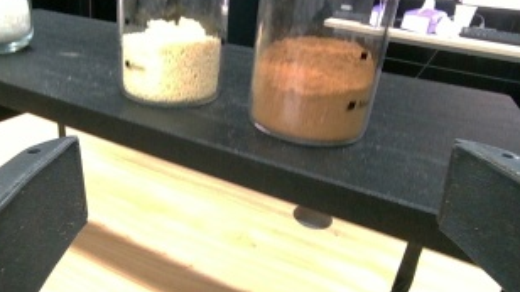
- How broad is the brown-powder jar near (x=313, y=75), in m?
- To grasp the brown-powder jar near (x=313, y=75), the gripper must open about 0.051m.
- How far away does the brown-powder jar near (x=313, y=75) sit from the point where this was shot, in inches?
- From the lens, the brown-powder jar near (x=313, y=75) is about 5.9in away.
